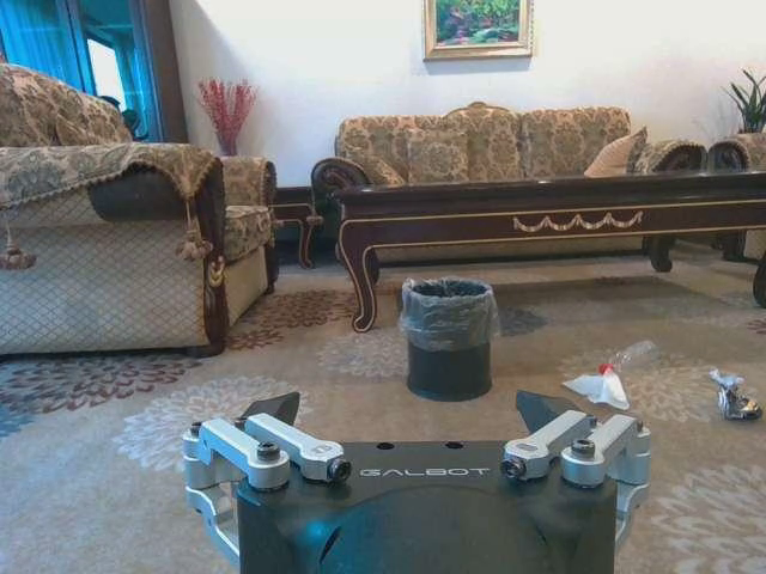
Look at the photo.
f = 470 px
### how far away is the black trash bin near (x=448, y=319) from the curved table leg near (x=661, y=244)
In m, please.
Roughly 1.769 m.

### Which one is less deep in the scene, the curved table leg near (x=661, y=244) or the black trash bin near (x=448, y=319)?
The black trash bin.

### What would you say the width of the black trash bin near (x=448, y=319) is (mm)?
Roughly 202 mm.

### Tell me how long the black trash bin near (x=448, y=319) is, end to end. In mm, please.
Roughly 323 mm.

